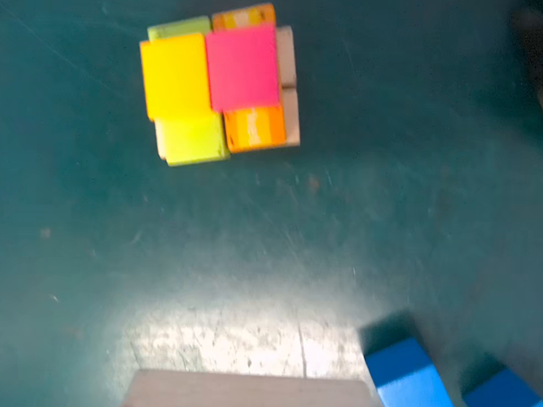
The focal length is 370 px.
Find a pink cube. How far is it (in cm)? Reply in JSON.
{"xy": [242, 49], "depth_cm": 15.7}
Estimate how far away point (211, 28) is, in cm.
17.4
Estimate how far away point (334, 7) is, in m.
0.188
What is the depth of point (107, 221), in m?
0.223
